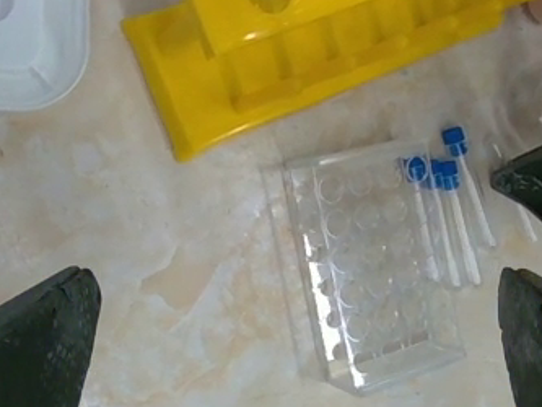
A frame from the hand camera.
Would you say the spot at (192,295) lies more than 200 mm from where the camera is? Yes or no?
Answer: Yes.
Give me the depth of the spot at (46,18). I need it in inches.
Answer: 13.4 in.
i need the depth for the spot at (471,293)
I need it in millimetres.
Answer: 451 mm.
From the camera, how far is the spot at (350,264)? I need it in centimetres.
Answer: 41.5 cm.
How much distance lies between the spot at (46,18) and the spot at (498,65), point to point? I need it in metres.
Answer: 0.288 m.
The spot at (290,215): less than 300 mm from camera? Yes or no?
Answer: No.
